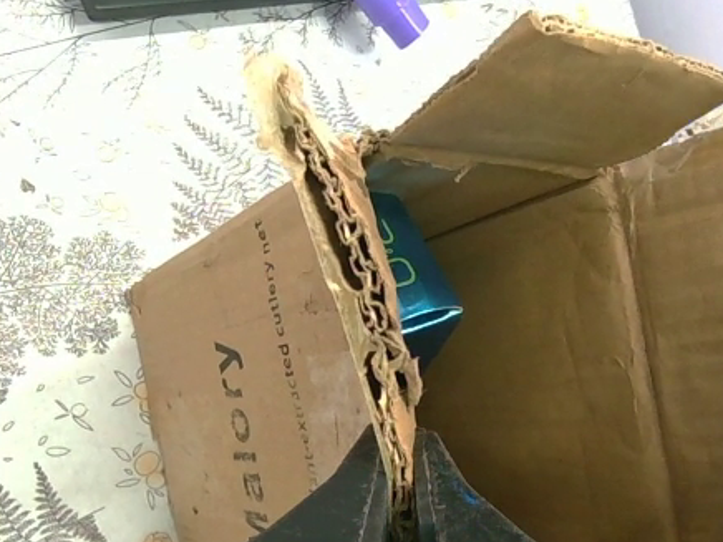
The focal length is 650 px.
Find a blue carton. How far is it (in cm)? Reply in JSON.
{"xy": [431, 309], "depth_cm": 19.4}
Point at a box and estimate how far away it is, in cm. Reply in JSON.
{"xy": [624, 391], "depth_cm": 22.9}
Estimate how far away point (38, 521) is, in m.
0.293
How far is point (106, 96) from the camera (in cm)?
32.6
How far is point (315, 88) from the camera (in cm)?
40.2
